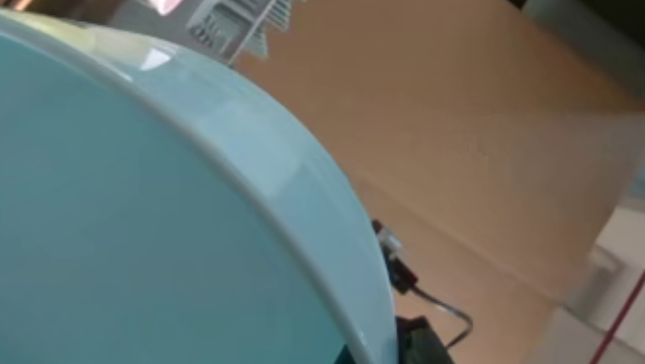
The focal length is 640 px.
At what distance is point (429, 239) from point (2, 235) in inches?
40.73

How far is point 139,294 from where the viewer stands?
0.145 m

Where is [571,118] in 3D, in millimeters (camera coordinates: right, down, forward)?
(466, -118, 1144)

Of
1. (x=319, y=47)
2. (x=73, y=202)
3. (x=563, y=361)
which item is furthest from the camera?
(x=563, y=361)

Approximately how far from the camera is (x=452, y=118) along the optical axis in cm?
111.5

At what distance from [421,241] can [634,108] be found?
19.09 inches

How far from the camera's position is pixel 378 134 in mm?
1102

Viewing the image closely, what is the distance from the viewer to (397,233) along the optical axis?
44.62 inches

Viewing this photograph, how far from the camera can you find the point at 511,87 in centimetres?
112.2

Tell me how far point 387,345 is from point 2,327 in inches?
4.16

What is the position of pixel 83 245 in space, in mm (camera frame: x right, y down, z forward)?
(-50, 13, 141)

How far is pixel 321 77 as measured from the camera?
1082mm

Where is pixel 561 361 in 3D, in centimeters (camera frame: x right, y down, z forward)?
(106.1, 79.0, 277.2)

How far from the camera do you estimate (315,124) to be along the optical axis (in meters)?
1.089

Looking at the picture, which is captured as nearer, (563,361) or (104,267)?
(104,267)

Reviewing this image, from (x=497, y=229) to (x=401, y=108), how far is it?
287 mm

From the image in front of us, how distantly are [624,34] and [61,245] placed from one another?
1.219 m

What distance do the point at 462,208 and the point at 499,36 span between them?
12.54 inches

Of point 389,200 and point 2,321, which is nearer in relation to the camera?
point 2,321

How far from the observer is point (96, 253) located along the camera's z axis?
0.464 feet

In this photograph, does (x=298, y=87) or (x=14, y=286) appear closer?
(x=14, y=286)

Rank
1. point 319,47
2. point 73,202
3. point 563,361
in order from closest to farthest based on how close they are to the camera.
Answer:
point 73,202 → point 319,47 → point 563,361

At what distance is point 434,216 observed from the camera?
3.717ft
